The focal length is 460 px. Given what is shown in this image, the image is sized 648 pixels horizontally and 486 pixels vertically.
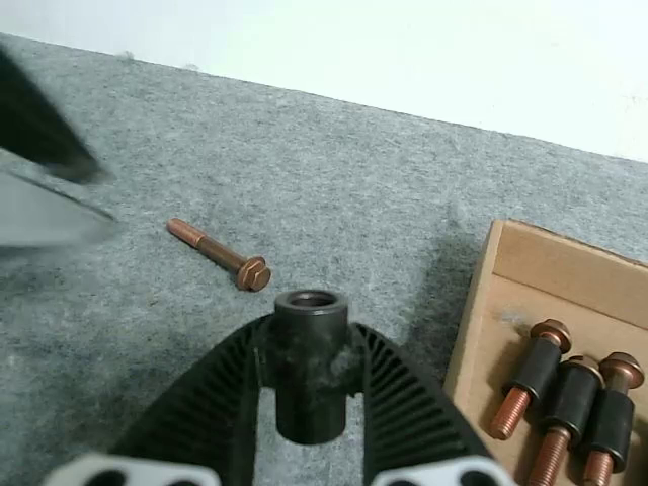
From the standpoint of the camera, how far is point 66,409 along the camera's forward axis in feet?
0.611

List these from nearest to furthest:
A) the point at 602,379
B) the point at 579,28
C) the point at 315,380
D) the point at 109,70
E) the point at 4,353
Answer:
the point at 315,380 → the point at 4,353 → the point at 602,379 → the point at 579,28 → the point at 109,70

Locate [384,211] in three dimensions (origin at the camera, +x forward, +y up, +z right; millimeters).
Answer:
(318, 23, 34)

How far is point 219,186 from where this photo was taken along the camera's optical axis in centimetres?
31.0

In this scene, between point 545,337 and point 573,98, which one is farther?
point 573,98

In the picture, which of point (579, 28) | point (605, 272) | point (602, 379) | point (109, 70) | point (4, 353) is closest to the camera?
point (4, 353)

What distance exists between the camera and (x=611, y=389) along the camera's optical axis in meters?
0.211

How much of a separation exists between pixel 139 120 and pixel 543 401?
13.10 inches

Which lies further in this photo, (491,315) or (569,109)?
(569,109)

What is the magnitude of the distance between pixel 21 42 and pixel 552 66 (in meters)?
0.482

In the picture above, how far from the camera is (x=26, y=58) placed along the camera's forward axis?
40.2cm

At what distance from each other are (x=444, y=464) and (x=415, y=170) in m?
0.306

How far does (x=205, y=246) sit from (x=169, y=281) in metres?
0.028

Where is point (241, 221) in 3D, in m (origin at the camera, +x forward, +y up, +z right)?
(0.287, 0.014, -0.059)

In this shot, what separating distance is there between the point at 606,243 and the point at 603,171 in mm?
112

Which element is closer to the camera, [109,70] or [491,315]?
[491,315]

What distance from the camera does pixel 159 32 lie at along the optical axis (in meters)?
0.417

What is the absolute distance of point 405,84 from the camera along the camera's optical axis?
1.376 feet

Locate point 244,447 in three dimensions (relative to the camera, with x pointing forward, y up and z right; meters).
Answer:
(0.087, -0.039, -0.017)

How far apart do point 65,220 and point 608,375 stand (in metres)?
0.238

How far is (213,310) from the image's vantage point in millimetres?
234

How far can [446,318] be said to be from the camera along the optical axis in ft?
0.833

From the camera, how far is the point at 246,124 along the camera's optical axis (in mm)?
377
